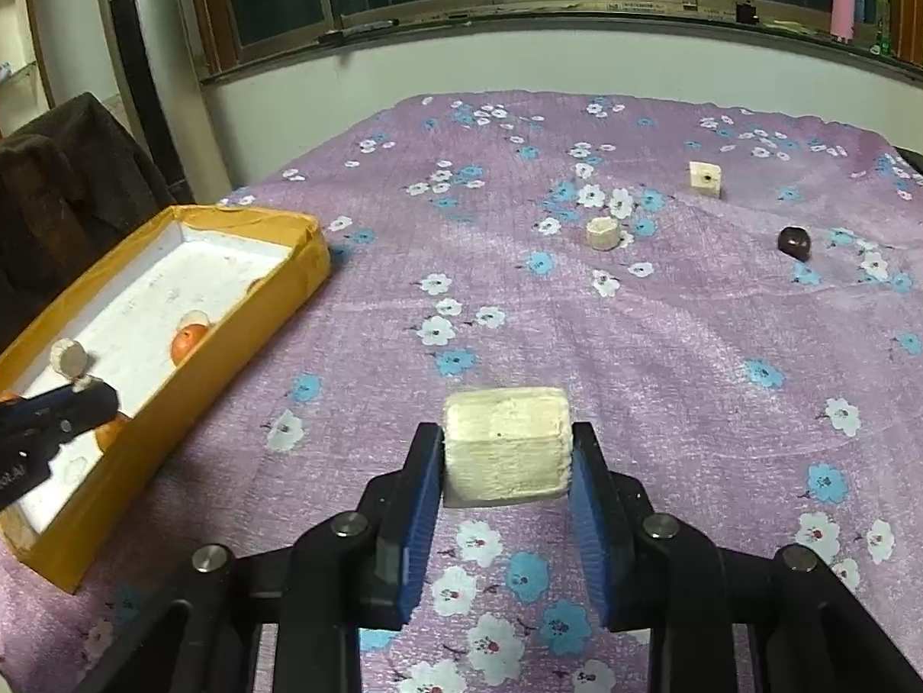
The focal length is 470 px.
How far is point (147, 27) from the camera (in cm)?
113.9
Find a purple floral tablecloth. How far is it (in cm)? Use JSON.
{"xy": [659, 350], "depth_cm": 24.8}
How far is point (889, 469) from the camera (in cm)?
16.3
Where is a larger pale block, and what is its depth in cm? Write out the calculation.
Pixel: (506, 456)
Endpoints: (444, 449), (573, 444)
Apparent span = sqrt((573 - 444)^2 + (449 - 444)^2) = 129 px
Real span: about 3.0 cm
Distance from the camera = focal length * real span / apparent span = 470 * 3.0 / 129 = 10.9 cm
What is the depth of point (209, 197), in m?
1.713
